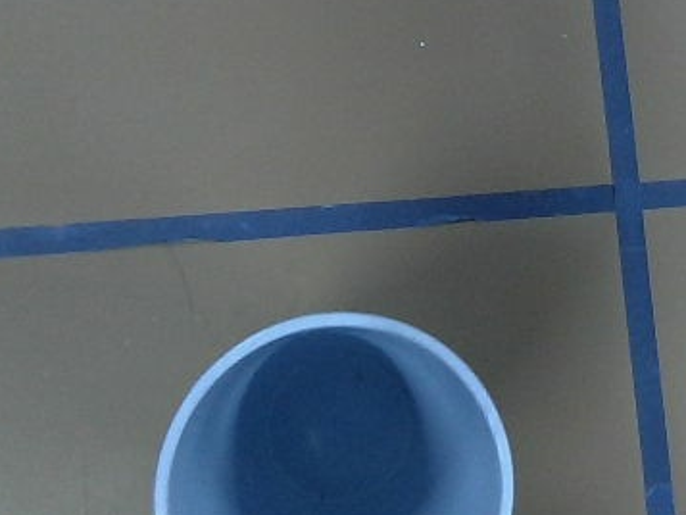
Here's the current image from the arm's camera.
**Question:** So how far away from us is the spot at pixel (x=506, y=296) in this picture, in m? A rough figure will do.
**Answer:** 0.31 m

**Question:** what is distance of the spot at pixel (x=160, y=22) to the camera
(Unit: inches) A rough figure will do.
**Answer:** 12 in

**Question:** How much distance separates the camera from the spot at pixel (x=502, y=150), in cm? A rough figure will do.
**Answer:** 31 cm

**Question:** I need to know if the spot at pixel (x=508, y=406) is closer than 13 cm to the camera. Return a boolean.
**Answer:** false

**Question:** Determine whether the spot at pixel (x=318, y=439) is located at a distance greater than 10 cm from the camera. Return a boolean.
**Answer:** true

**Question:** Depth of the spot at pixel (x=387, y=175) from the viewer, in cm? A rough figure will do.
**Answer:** 31 cm

